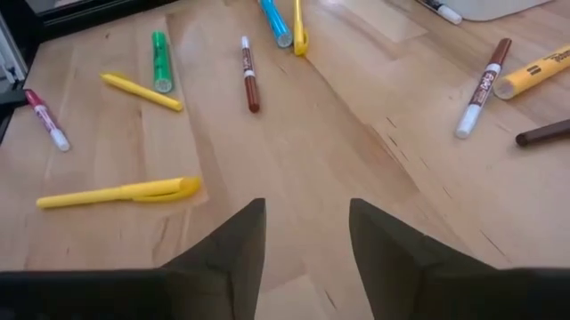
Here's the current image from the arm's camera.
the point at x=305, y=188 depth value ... 8.4 inches
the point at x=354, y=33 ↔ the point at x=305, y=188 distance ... 8.7 inches
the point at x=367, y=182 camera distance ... 8.2 inches
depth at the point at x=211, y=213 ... 8.3 inches
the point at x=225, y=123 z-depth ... 10.6 inches
